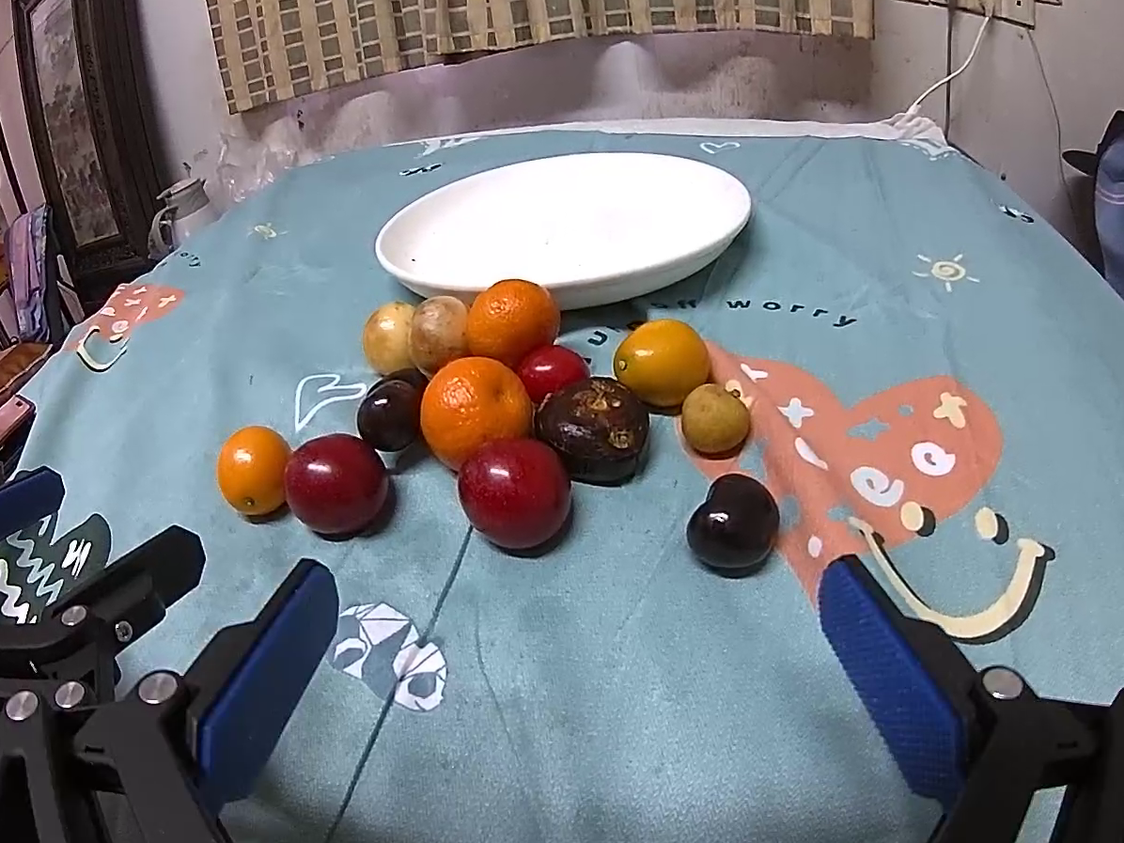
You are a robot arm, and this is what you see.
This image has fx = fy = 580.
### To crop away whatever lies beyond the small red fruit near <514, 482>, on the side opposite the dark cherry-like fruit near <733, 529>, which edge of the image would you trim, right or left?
Left.

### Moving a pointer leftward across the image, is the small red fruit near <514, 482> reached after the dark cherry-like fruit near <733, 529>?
Yes.

